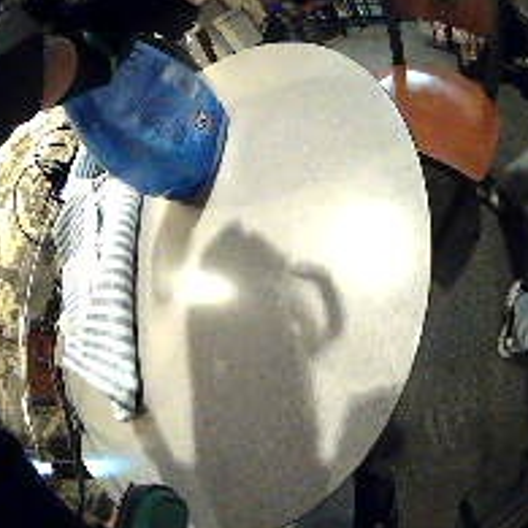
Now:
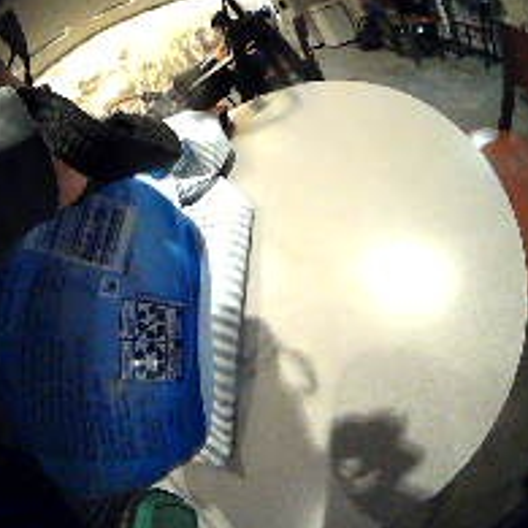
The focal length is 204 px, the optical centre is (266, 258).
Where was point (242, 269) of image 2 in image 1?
[131, 207]
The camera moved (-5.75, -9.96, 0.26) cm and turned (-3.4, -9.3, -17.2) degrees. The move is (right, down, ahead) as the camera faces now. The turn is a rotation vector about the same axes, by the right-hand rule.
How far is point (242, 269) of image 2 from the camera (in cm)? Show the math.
Same point in image 1: (131, 207)
Lens distortion: too large to triangulate
Depth ≈ 17.9 cm
